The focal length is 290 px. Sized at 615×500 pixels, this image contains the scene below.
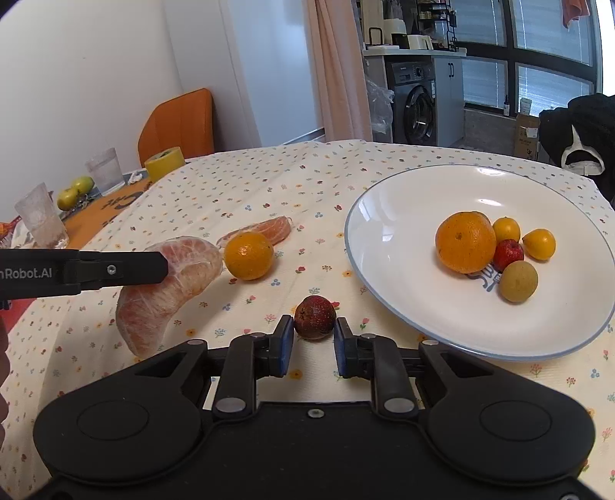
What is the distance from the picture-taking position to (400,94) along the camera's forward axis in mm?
1377

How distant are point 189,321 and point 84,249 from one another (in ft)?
0.93

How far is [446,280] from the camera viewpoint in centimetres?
18.1

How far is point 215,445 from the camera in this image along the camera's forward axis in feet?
0.14

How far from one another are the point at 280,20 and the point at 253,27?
0.417 ft

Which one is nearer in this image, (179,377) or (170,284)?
(179,377)

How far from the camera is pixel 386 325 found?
163 millimetres

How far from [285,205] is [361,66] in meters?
1.07

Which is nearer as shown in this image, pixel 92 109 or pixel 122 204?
pixel 122 204

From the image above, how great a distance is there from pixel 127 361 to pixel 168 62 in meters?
1.39

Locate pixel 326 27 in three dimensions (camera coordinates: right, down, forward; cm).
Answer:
(4.2, -89.1, 86.7)

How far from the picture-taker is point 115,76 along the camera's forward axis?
33.18 inches

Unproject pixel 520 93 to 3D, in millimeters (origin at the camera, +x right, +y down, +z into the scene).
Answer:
(1755, -1378, 1702)

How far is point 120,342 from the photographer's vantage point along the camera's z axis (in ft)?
0.61

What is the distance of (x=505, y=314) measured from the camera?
0.489ft

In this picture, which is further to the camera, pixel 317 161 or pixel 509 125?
pixel 509 125

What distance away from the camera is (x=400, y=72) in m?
1.32

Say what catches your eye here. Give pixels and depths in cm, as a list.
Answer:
- dark red fruit [315, 317]: 14.7 cm
- white plate [384, 230]: 21.2 cm
- orange chair [180, 123]: 98.4 cm
